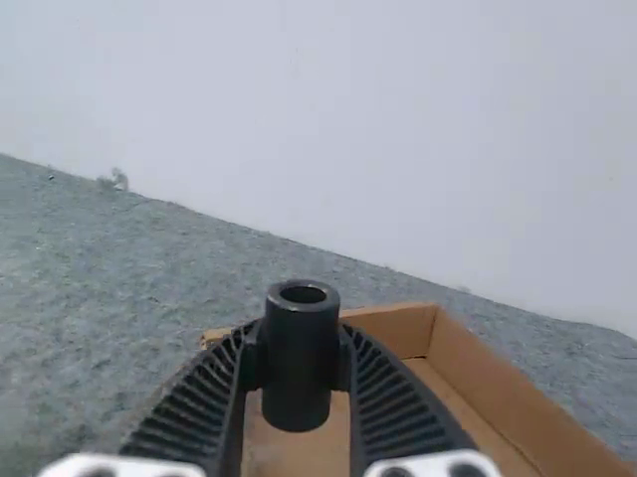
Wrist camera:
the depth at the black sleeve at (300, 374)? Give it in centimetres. 11 cm, roughly.
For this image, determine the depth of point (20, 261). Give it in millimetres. Close to 314 mm.
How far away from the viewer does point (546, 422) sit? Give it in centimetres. The camera is 22 cm from point (546, 422).
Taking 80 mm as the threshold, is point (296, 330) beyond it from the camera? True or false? True.
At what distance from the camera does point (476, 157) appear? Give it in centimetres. Maybe 34 cm.
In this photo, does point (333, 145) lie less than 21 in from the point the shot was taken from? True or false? True.
